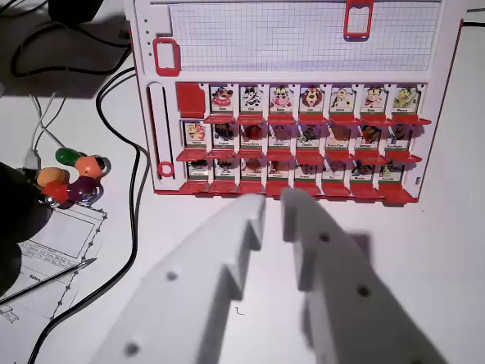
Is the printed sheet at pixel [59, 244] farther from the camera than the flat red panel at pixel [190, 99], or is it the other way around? printed sheet
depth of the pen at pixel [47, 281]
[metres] 0.323
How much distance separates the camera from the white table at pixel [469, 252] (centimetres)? 30.2
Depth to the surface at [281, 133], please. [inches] 11.9
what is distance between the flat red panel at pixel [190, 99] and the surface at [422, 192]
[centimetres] 28.3
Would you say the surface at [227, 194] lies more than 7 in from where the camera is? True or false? True
